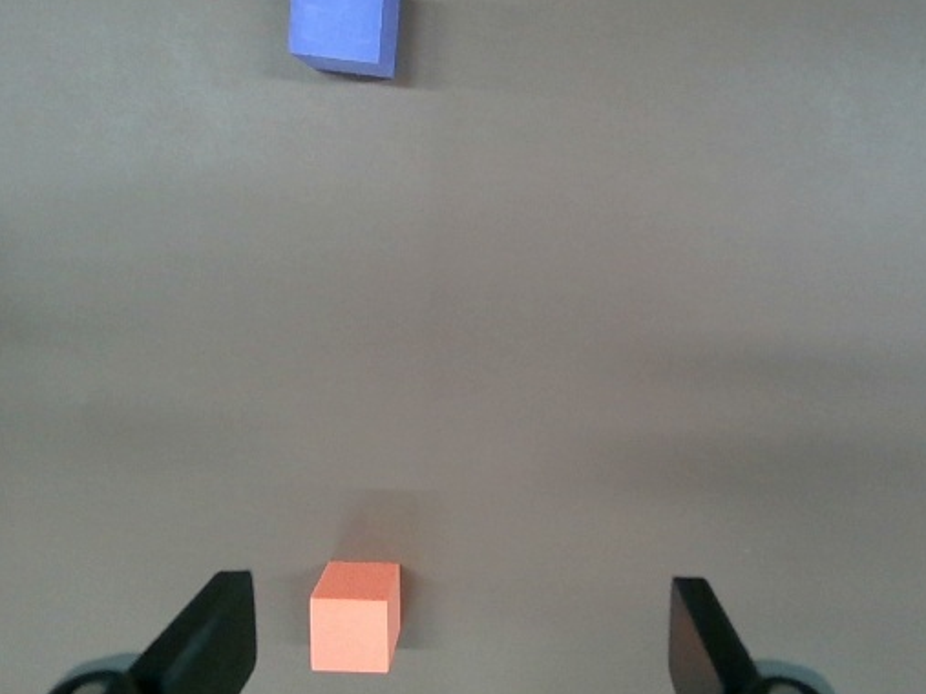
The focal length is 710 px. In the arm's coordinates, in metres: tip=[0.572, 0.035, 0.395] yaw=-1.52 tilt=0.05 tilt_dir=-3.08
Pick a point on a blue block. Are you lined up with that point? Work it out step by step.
Blue block: pixel (342, 24)
Going straight down, the gripper lands at: (496, 323)
Gap right in the picture ≈ -0.095 m
Gap up in the picture ≈ 0.208 m
Picture right, in the arm's axes = (cos(yaw), sin(yaw)) = (cos(-1.52), sin(-1.52)) = (0.051, -0.999)
Picture up, in the arm's axes = (-sin(yaw), cos(yaw)) = (0.999, 0.051)
Move = gap right · picture right + gap up · picture up = -0.095 · (0.051, -0.999) + 0.208 · (0.999, 0.051) = (0.203, 0.106) m
New position = tip + move = (0.572, 0.035) + (0.203, 0.106) = (0.775, 0.141) m
Distance to move = √(0.203² + 0.106²) = 0.229 m
Lined up (within 0.02 m)? 0.229 ≥ 0.02, so no
